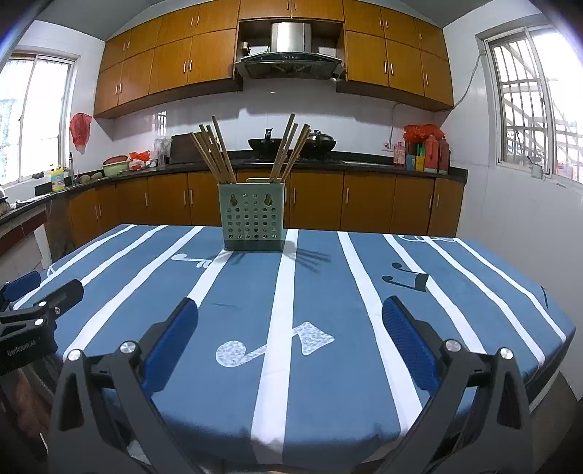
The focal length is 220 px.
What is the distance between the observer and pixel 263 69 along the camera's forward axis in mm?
1507

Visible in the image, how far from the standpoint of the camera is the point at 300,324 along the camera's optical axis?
0.270 metres

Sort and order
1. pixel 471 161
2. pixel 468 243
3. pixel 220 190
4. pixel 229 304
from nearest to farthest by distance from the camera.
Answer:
pixel 229 304
pixel 220 190
pixel 468 243
pixel 471 161

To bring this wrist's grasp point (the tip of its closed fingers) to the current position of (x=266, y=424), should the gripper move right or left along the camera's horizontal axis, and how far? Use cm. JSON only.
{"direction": "left", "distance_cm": 2.1}

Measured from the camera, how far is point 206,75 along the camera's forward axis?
4.586ft

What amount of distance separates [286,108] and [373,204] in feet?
3.916

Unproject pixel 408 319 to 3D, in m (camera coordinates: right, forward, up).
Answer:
(0.054, 0.088, -0.038)

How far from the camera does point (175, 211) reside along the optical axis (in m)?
1.597

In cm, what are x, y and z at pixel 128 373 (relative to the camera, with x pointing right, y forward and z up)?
(-5.5, 5.0, -4.6)

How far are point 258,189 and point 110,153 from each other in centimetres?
270.0

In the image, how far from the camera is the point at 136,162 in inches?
71.17

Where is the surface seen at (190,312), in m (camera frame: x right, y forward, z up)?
(-0.052, 0.105, -0.039)

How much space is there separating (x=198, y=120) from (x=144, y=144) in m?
0.700

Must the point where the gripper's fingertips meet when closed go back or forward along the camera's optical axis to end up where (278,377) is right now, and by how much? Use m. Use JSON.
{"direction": "forward", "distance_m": 0.063}

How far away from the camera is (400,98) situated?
5.442 ft

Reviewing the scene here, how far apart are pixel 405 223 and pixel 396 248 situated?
1.350 meters

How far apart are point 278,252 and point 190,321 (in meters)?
0.370

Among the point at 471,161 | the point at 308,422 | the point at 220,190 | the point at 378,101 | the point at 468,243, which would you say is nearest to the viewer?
the point at 308,422

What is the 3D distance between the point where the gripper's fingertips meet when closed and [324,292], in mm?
219

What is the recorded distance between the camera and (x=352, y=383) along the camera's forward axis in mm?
184

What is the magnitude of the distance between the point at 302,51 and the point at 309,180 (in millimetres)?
1170

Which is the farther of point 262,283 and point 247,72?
point 247,72

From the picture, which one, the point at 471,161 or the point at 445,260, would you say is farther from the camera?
the point at 471,161

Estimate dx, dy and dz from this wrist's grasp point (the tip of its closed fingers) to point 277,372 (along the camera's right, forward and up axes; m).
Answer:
(-0.015, 0.070, -0.101)

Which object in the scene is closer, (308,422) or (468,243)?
(308,422)

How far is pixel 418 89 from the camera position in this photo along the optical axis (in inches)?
56.23

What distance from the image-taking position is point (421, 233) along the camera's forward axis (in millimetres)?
1697
